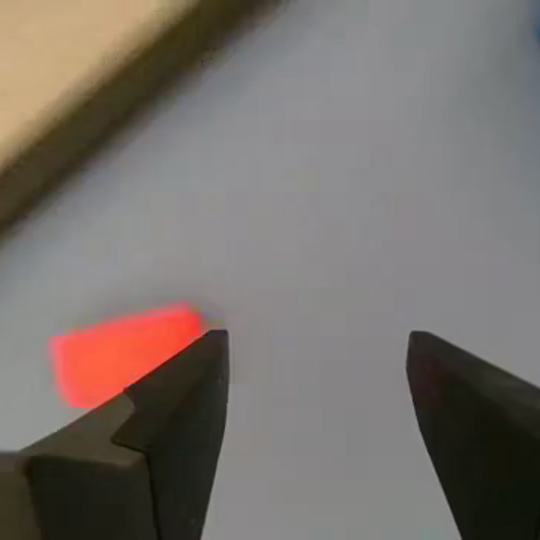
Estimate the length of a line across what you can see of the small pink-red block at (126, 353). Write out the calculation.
Actual size ≈ 6.8 cm
Edges: (55, 378), (207, 327)
Size in the image = √((207 - 55)² + (378 - 327)²) = 160 px
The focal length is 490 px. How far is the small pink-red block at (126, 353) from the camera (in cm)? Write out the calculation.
Depth = focal length × actual size / size in the image = 490 × 6.8 / 160 = 20.8 cm
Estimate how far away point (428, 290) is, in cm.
21.2
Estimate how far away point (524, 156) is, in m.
0.216
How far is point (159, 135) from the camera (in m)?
0.220
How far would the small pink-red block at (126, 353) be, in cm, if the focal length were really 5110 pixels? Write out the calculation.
Depth = focal length × actual size / size in the image = 5110 × 6.8 / 160 = 217.2 cm
